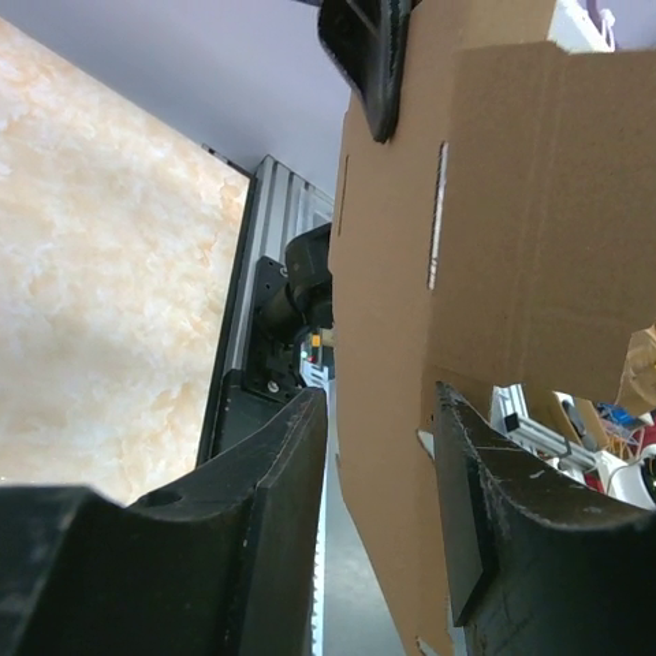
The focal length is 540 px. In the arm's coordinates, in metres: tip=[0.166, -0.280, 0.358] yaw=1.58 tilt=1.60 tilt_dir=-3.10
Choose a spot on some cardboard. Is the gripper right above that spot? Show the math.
Cardboard: pixel (556, 170)
Spot straight below the gripper: (35, 629)
Gap right in the image ≈ -0.008 m (measured parallel to the ground, though from here the point appears right of the landing spot)
Gap up in the image ≈ 0.020 m
Image right, in the arm's axes = (cos(yaw), sin(yaw)) = (cos(1.58), sin(1.58)) = (-0.009, 1.000)
Image up, in the arm's axes = (-sin(yaw), cos(yaw)) = (-1.000, -0.009)
Move = gap right * image right + gap up * image up = -0.008 * (-0.009, 1.000) + 0.020 * (-1.000, -0.009) = (-0.020, -0.008) m
Target = tip + move = (0.166, -0.280) + (-0.020, -0.008) = (0.146, -0.288) m
Length of the move = sqrt((-0.020)^2 + (-0.008)^2) = 0.022 m
Lined up (within 0.02 m)? 0.022 >= 0.02, so no
